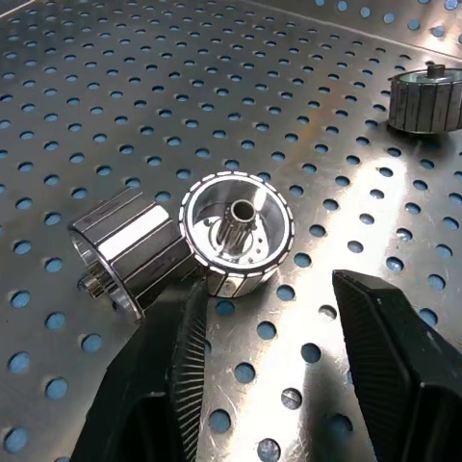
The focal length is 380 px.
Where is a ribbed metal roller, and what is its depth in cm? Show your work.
Position in the image: (434, 100)
Endpoints: (432, 133), (437, 65)
Span in the image = √((437 − 432)² + (133 − 65)²) = 68 px
Actual span ≈ 3.2 cm
Distance from the camera = focal length × actual span ÷ span in the image = 380 × 3.2 ÷ 68 = 17.9 cm
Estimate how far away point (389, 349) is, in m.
0.07
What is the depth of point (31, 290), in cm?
12.5
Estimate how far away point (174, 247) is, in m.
0.11
